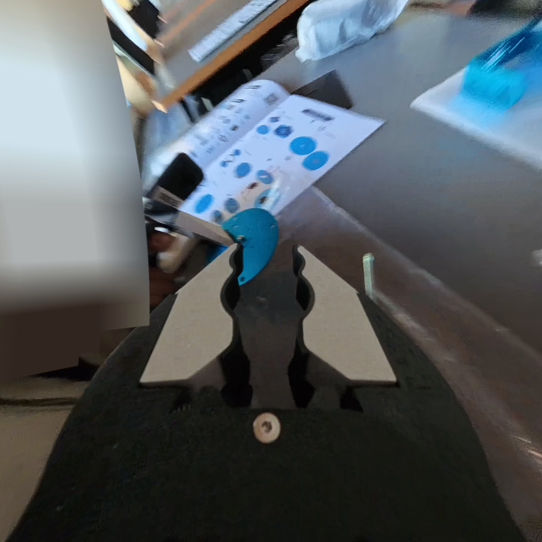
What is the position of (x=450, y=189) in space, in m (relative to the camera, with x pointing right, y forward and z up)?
(0.157, 0.198, 0.071)

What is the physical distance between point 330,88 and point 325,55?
109 mm

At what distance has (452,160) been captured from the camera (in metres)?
0.211

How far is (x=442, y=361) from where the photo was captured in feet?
0.477

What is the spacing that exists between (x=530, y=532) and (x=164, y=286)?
29.5 centimetres

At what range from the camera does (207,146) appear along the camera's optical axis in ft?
1.381

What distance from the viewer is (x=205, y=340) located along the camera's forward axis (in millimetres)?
74

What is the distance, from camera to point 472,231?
175 millimetres

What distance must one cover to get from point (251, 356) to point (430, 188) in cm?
22.4

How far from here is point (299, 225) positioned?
255 mm

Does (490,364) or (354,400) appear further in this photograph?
(490,364)

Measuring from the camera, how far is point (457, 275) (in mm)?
165

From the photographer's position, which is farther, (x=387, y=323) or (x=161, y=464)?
(x=387, y=323)

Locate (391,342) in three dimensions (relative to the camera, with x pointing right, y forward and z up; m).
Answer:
(0.039, 0.073, -0.023)

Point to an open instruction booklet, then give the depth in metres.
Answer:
[278,152], 0.337 metres

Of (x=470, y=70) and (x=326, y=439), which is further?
(x=470, y=70)

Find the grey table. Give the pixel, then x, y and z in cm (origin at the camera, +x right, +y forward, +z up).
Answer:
[425,190], at (14.1, 20.8, 7.3)

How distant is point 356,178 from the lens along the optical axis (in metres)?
0.251

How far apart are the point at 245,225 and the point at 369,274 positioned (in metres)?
0.115
